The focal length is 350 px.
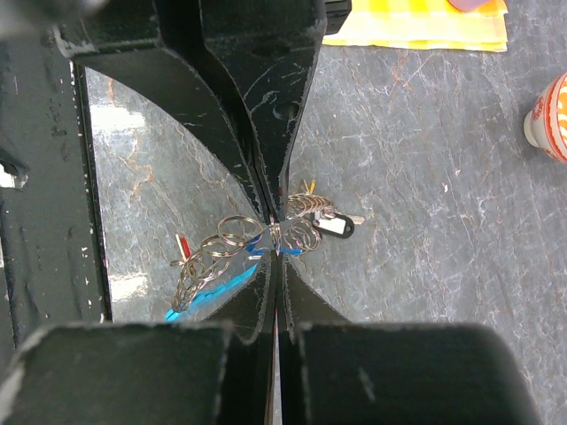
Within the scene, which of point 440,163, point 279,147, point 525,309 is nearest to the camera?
point 279,147

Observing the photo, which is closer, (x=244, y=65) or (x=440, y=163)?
(x=244, y=65)

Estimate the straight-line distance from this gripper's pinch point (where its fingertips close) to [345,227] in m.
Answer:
0.204

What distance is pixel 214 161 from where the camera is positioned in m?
0.304

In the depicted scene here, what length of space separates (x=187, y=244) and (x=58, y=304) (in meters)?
0.105

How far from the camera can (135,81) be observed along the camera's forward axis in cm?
7.8

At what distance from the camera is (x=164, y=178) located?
0.954 ft

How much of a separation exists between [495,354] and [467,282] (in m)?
0.417

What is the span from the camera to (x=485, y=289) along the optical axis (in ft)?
1.334

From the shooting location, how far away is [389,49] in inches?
14.41

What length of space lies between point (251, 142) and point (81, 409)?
97 millimetres

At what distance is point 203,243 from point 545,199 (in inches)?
17.11

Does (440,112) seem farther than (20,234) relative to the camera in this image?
Yes

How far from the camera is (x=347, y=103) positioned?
1.144ft

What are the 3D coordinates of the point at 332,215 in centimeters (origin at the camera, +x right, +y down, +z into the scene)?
(4.8, 0.2, 33.1)

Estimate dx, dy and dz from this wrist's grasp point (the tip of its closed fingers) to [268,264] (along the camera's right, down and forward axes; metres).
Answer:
(-0.003, -0.001, -0.017)

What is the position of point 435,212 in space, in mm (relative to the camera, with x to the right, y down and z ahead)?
(170, -1, 383)

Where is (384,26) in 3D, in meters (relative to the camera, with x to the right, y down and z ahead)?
(0.107, -0.195, 0.358)

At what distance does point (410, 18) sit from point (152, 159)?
1.008 feet

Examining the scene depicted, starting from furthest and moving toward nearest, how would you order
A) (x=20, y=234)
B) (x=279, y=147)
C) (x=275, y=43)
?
(x=20, y=234) → (x=279, y=147) → (x=275, y=43)

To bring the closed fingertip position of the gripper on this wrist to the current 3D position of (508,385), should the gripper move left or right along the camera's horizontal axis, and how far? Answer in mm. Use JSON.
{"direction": "right", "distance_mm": 23}

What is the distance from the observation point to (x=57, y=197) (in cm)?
26.4

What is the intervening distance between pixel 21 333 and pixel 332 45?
0.365 meters

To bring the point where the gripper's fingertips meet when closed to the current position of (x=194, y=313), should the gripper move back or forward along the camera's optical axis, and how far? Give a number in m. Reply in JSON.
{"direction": "forward", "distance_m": 0.148}

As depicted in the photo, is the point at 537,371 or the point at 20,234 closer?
the point at 20,234

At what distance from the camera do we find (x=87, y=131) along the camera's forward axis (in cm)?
27.2

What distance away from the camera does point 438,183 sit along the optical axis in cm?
38.5
